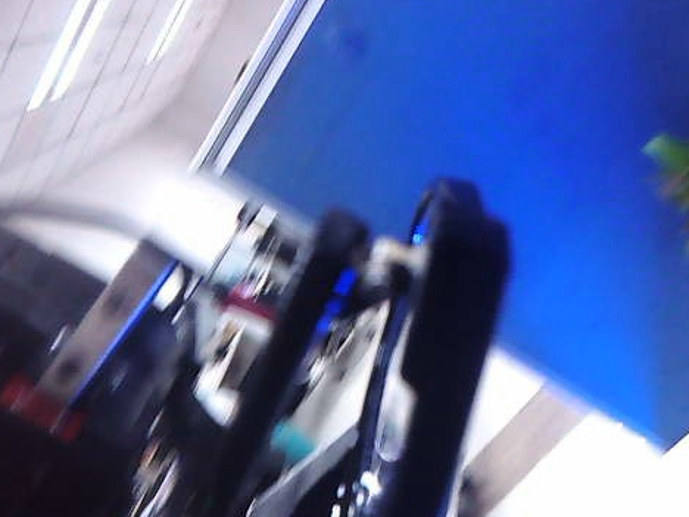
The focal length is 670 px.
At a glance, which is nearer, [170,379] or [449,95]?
[170,379]

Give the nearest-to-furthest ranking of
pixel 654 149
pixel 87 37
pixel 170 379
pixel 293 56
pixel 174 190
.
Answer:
pixel 170 379 → pixel 654 149 → pixel 293 56 → pixel 87 37 → pixel 174 190

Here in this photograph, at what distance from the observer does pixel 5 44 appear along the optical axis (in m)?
3.48

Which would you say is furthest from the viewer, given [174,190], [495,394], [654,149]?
[174,190]

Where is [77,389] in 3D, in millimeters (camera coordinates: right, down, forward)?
(-66, 33, 170)

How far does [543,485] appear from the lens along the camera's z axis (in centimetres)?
190.2

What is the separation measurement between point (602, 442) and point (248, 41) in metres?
4.33

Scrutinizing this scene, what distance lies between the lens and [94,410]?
178 millimetres

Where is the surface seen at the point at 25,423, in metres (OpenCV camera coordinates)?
(-0.074, 0.039, 0.162)

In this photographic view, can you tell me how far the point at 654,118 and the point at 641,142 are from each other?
0.02m

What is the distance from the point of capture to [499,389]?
2.52 metres

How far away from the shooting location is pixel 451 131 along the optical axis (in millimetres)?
466

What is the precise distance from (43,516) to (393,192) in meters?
0.36

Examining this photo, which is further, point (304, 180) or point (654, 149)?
point (304, 180)

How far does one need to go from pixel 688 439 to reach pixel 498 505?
65.12 inches

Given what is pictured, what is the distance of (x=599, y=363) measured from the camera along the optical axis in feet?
1.72

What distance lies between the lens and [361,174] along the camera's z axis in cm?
48.7

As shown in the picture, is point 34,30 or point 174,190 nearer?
point 34,30

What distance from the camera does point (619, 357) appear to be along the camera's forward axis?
520 mm

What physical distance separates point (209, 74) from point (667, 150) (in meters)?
5.29

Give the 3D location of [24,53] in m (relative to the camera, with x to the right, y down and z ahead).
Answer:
(-1.642, -1.049, 3.667)

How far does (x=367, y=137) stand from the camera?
0.48 m

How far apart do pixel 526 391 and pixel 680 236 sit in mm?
1965
